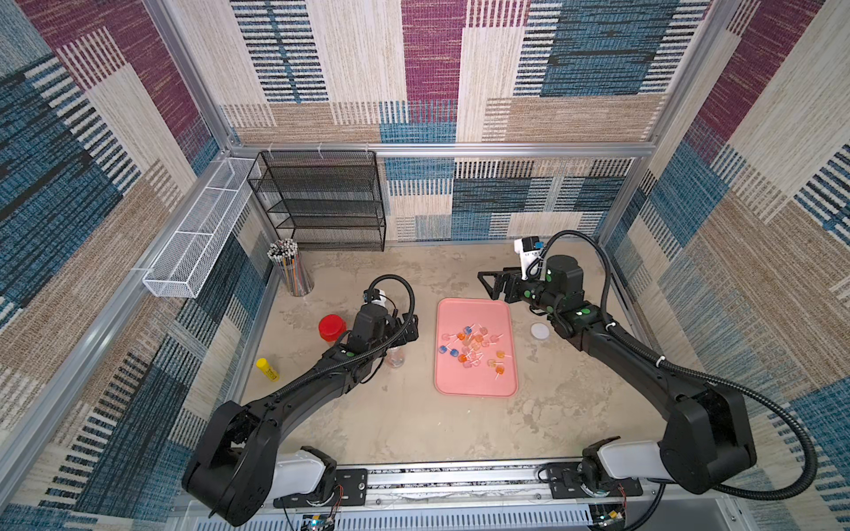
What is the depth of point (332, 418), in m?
0.851
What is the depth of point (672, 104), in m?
0.866
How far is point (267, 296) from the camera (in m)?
1.159
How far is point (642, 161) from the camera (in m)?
0.992
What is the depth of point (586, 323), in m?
0.597
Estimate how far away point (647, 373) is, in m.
0.489
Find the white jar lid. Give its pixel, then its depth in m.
(538, 330), 0.998 m
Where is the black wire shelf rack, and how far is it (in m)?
(320, 200), 1.125 m
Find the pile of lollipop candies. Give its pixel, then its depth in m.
(472, 345), 0.968 m
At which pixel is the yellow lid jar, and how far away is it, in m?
(262, 363), 0.846 m
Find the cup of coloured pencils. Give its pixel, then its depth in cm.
(286, 252), 95.9 cm
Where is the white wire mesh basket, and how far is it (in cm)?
(226, 190), 89.2 cm
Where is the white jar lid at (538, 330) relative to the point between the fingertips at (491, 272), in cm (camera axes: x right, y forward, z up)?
17.2, 17.5, -17.1
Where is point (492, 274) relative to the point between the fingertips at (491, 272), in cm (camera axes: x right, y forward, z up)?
-1.3, -8.2, -0.5
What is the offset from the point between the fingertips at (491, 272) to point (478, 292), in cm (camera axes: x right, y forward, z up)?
0.8, 27.5, -6.1
